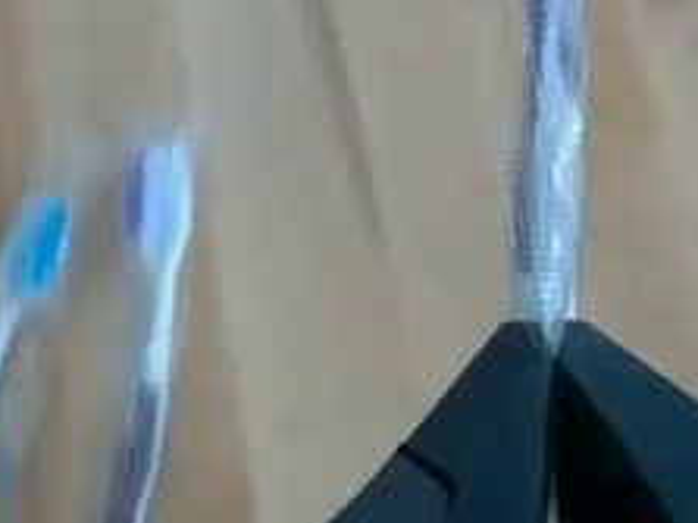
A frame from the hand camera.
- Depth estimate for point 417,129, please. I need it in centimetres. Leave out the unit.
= 29.2
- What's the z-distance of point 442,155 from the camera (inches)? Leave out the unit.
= 11.4
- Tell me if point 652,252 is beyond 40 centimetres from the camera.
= no
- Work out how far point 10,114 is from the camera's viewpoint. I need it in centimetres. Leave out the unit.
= 29.9
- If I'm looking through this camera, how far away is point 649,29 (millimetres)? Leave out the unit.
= 303
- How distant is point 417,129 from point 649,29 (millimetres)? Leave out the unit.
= 80
